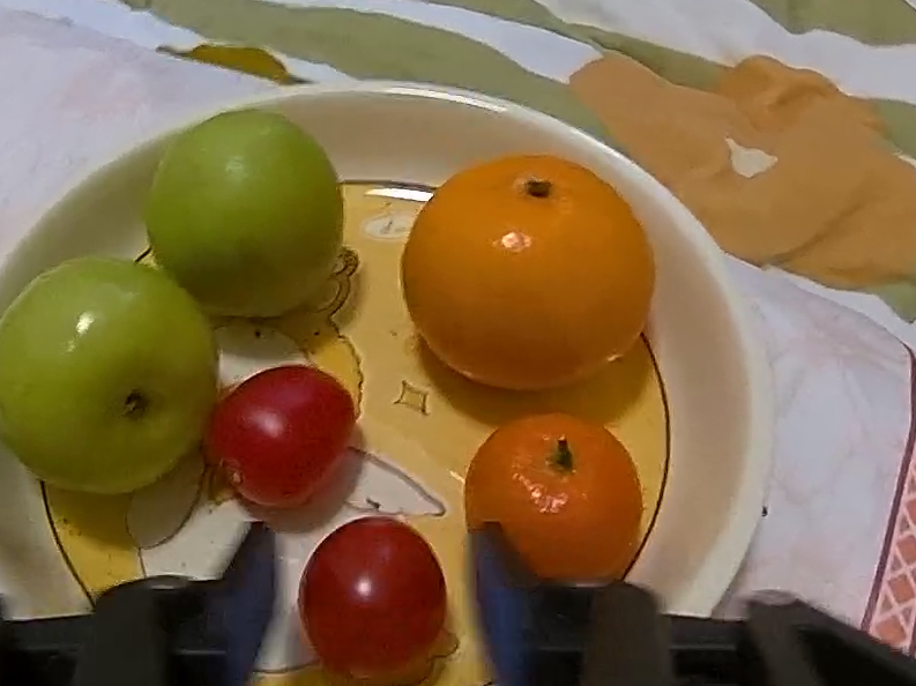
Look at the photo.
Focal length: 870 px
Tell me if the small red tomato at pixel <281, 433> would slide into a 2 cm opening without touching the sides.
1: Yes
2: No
2
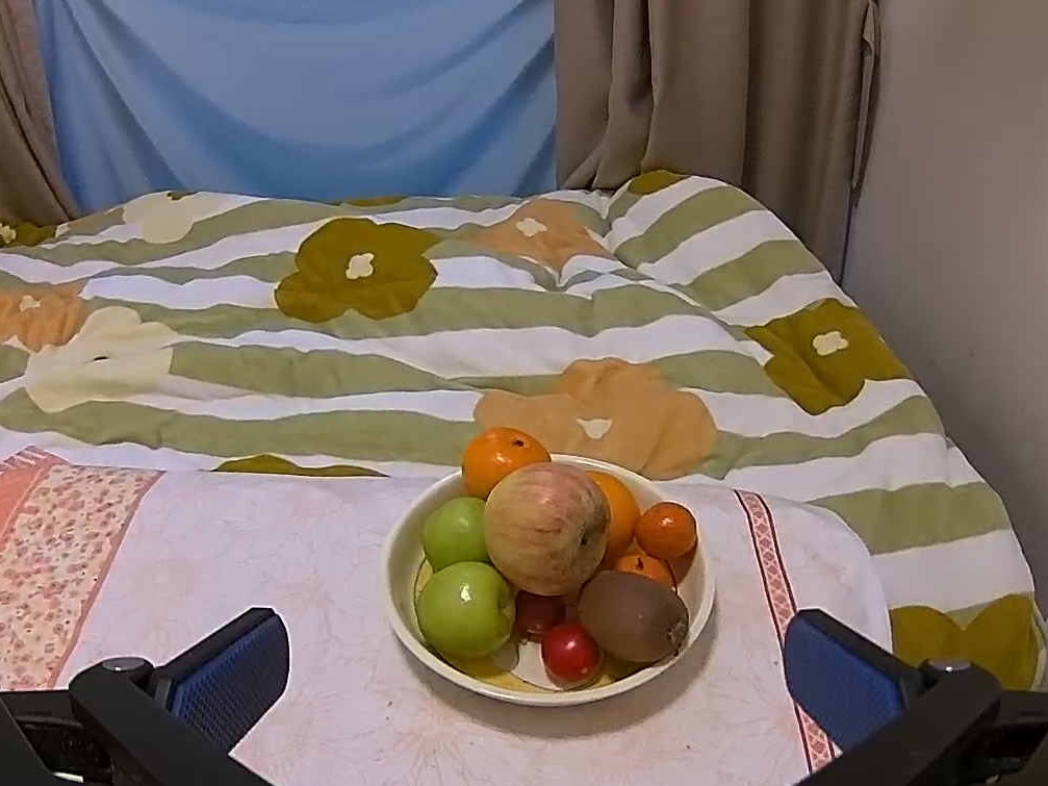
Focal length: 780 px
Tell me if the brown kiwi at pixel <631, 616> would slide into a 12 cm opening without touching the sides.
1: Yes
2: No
1
